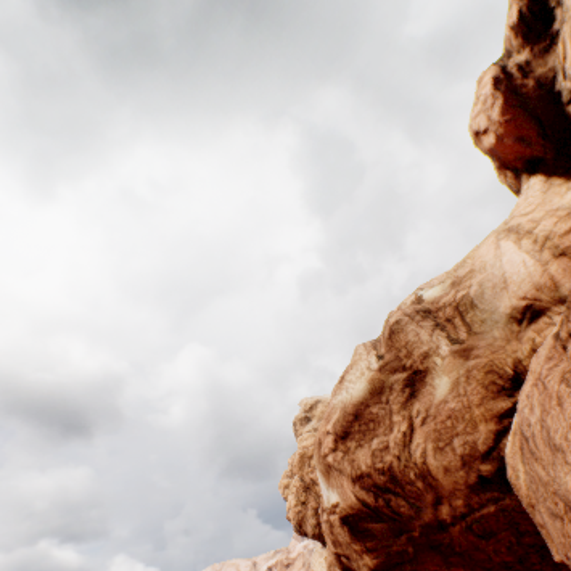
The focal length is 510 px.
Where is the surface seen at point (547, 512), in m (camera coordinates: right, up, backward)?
(6.78, -5.91, -12.60)

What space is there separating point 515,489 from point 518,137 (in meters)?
11.2

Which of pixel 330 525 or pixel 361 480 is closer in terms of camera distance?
pixel 361 480

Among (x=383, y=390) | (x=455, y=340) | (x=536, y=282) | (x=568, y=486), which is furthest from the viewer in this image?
(x=383, y=390)

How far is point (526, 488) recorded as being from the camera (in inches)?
545

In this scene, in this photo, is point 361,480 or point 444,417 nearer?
point 444,417

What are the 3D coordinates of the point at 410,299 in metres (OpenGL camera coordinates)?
(4.60, -0.71, -19.11)

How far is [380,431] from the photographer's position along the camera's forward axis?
1864 centimetres

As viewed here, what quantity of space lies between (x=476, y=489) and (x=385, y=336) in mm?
6234

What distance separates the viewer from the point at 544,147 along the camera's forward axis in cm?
1787

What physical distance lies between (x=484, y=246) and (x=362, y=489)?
31.2 feet

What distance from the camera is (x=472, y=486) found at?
16.2m

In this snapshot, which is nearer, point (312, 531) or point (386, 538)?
point (386, 538)

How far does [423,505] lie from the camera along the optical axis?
17095 millimetres

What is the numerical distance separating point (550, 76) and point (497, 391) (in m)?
10.2

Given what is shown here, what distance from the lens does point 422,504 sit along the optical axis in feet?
56.2

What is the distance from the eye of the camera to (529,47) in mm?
18423

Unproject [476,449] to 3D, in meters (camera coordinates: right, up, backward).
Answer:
(6.24, -5.44, -16.21)

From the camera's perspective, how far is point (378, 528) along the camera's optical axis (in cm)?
1819

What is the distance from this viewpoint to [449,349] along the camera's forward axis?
56.4ft

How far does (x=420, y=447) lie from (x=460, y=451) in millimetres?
1390

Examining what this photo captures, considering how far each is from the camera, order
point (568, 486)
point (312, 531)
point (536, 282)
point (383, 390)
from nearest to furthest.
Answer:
1. point (568, 486)
2. point (536, 282)
3. point (383, 390)
4. point (312, 531)

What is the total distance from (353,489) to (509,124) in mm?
13528
